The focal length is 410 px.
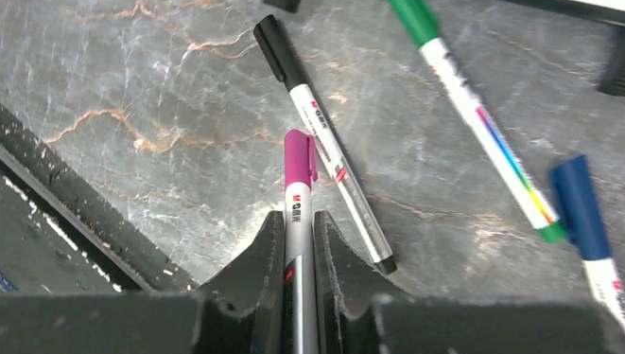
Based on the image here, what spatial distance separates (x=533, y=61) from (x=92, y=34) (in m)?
0.250

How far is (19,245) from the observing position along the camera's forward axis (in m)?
0.272

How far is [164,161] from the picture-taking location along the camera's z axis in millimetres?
237

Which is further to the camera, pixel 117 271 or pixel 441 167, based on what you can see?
pixel 117 271

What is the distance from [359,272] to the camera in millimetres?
91

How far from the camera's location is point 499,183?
0.182 meters

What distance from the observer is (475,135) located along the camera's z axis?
18.5cm

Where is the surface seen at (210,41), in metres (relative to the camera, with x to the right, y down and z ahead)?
(-0.057, -0.076, 0.227)

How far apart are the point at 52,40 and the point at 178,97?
108 mm

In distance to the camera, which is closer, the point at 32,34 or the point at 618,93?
the point at 618,93

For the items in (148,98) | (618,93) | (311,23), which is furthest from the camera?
(148,98)

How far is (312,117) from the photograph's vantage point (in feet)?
0.651

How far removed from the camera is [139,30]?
24.2 centimetres

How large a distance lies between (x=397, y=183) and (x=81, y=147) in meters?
0.198

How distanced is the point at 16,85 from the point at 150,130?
0.118 meters

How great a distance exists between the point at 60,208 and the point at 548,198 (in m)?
0.288

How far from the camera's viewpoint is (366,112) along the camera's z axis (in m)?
0.200

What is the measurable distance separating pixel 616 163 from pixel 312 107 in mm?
133

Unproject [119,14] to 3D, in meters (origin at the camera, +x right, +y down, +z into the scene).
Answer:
(-0.118, -0.100, 0.246)

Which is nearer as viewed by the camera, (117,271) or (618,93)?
(618,93)

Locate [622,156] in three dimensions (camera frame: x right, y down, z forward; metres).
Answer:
(0.127, -0.008, 0.168)

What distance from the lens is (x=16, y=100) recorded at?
27.4cm

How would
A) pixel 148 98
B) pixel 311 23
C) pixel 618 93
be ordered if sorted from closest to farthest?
pixel 618 93 → pixel 311 23 → pixel 148 98
